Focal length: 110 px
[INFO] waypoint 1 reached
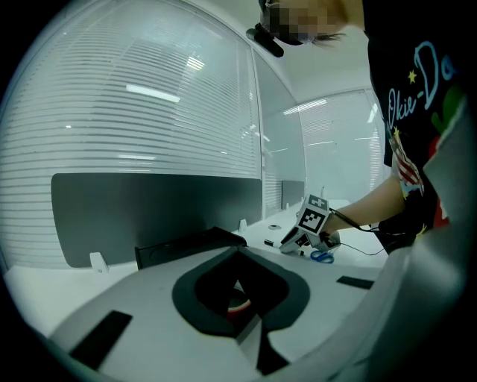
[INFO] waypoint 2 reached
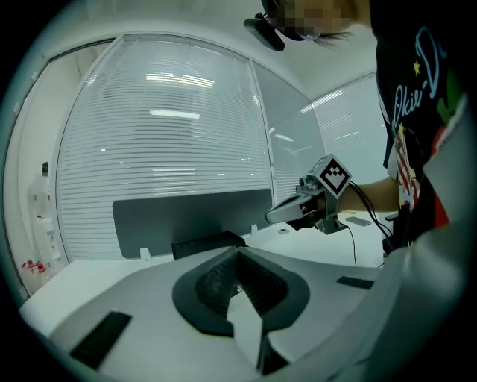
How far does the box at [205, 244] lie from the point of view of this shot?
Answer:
38.1 cm
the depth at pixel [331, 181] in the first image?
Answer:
131.7 cm
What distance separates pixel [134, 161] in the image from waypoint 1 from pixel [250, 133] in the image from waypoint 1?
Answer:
58.1 cm
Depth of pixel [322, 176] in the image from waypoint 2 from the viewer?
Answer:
17.2 cm
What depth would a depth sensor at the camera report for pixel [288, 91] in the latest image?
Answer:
105.4 cm
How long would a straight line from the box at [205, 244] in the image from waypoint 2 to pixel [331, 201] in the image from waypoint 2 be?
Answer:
39.7 cm
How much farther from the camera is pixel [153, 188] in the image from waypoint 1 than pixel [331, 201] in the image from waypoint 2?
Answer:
8.9 cm
